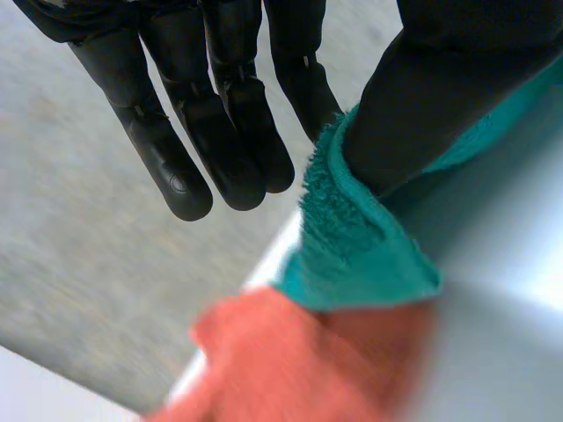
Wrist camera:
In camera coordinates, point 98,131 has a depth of 53 centimeters.
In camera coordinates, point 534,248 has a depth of 19 centimeters.
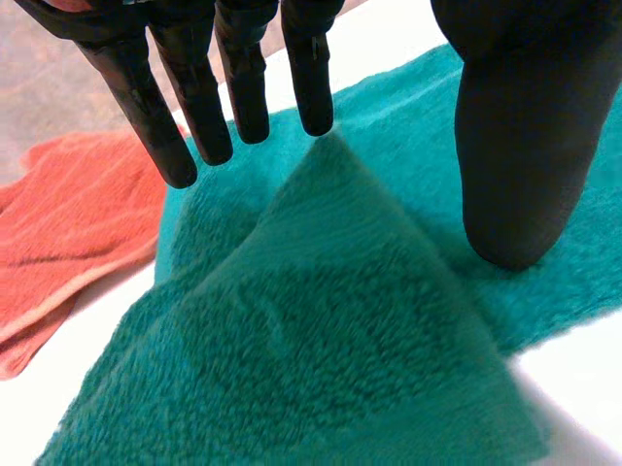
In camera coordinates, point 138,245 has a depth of 22 centimeters.
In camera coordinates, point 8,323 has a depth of 20 centimeters.
